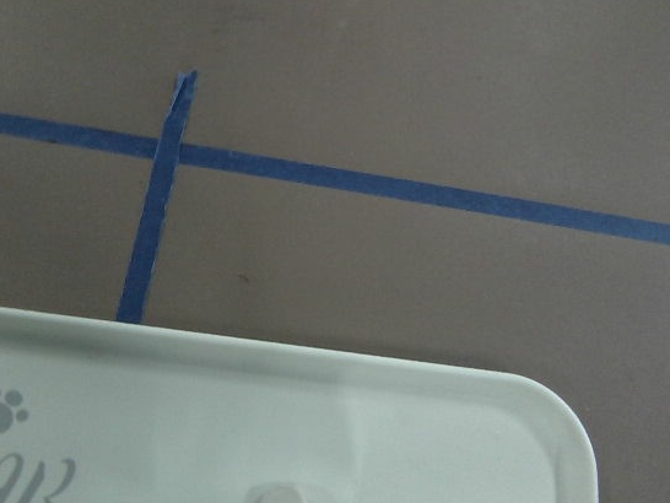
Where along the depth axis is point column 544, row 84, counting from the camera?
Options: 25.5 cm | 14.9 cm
25.5 cm
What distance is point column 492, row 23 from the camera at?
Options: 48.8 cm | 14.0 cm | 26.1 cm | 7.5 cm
26.1 cm
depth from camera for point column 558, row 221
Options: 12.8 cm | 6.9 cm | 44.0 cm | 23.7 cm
23.7 cm
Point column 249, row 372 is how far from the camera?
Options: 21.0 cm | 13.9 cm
21.0 cm
